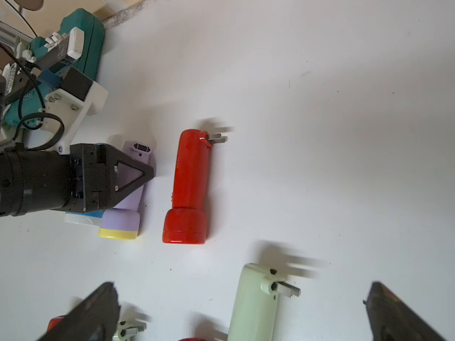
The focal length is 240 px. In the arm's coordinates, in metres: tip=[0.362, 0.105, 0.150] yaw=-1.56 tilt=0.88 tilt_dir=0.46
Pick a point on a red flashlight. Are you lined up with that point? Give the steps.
Red flashlight: pixel (186, 218)
Where the gripper would land if lowered straight down: (318, 270)
Offset right in the picture ≈ -0.124 m
Offset up in the picture ≈ 0.043 m
Picture right, in the arm's axes = (cos(yaw), sin(yaw)) = (cos(-1.56), sin(-1.56)) = (0.011, -1.000)
Picture up, in the arm's axes = (-sin(yaw), cos(yaw)) = (1.000, 0.011)
Move = offset right × picture right + offset up × picture up = -0.124 × (0.011, -1.000) + 0.043 × (1.000, 0.011) = (0.042, 0.124) m
New position = tip + move = (0.362, 0.105) + (0.042, 0.124) = (0.404, 0.229) m
Length of the move = √(0.042² + 0.124²) = 0.131 m
Lined up (within 0.02 m)? 0.131 ≥ 0.02, so no
